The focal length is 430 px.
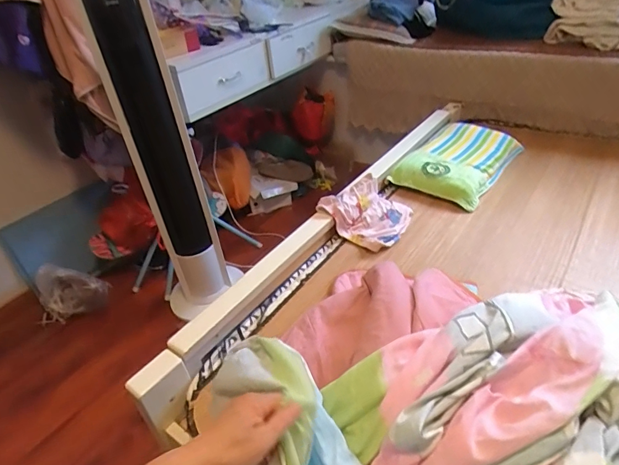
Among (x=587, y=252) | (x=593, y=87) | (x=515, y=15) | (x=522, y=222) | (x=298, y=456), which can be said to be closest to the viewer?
(x=298, y=456)

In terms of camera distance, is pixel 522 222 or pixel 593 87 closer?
pixel 522 222

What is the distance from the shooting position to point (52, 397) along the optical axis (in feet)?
4.586

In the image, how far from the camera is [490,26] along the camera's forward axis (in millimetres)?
1648

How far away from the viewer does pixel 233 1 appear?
179.3cm

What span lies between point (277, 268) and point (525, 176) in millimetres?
842

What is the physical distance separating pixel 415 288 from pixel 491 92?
1.109m

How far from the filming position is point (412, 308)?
0.746 meters

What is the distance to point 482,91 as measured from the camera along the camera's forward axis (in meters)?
1.627

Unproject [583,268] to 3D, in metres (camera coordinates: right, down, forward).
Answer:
(0.629, 0.083, 0.977)

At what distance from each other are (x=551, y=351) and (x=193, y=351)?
0.615 meters

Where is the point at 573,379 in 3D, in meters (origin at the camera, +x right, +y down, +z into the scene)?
(0.365, 0.203, 0.587)

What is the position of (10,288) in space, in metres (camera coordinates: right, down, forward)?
(-1.098, 0.206, 1.561)

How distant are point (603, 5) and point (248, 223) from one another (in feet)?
5.182

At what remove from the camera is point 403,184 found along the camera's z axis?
1295 millimetres

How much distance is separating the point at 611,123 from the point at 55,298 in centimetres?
204.9

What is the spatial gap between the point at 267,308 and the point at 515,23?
57.22 inches

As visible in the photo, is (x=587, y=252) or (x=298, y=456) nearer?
(x=298, y=456)

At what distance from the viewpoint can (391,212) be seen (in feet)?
3.799

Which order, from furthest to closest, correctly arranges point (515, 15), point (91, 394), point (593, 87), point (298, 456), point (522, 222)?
point (515, 15) → point (593, 87) → point (91, 394) → point (522, 222) → point (298, 456)

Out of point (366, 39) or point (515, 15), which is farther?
point (366, 39)

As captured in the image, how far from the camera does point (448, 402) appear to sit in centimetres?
59.1

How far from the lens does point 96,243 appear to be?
5.603 ft
